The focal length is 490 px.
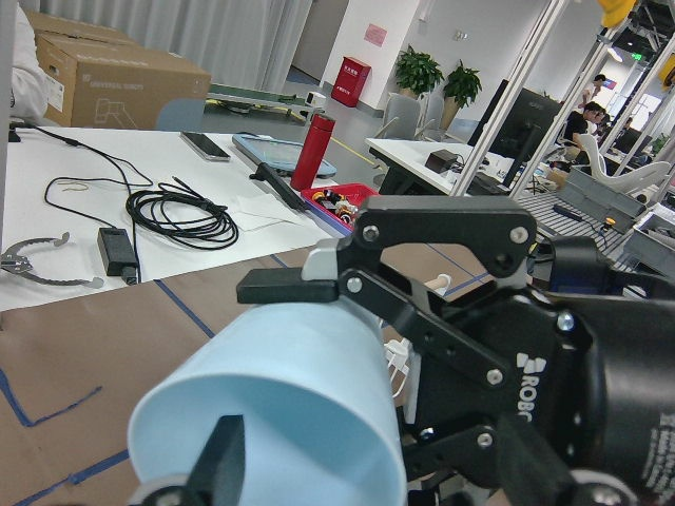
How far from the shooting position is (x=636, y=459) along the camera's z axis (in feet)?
0.478

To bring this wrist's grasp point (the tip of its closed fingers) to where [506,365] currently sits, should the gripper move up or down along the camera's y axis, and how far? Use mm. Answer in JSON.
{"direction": "up", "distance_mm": 19}

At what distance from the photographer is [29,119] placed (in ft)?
4.307

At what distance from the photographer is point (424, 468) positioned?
18.1 cm

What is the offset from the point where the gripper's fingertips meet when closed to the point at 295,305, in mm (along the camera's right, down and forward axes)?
(-28, -40, 12)

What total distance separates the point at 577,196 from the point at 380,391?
244.4 cm

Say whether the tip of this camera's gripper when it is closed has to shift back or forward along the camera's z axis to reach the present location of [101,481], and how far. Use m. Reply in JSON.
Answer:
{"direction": "forward", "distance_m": 0.293}

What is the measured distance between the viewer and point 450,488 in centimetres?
19.8

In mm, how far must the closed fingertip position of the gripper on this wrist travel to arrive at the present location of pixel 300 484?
31

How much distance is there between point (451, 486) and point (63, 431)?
0.431 metres

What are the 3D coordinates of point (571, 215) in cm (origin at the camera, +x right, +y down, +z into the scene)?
(98.3, -16.8, 208.2)

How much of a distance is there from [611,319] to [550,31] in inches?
48.75

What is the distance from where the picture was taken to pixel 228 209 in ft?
3.798

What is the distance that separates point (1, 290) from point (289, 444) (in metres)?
0.707

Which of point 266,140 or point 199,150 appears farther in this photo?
point 266,140

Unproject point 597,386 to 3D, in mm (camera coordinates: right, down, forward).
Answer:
(80, 41, 152)

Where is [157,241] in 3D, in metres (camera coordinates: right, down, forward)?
(-0.351, -0.025, 0.940)

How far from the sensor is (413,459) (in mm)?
180

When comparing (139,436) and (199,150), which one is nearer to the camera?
(139,436)

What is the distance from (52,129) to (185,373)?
4.113ft

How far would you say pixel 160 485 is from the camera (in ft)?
0.356

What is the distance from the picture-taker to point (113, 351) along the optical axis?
583mm

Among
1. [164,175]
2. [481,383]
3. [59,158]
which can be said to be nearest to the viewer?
[481,383]

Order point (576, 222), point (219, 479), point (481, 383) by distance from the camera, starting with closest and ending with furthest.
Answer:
point (219, 479), point (481, 383), point (576, 222)

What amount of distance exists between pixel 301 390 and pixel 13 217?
0.882 meters

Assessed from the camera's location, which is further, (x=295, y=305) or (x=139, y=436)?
(x=295, y=305)

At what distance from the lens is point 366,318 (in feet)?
0.603
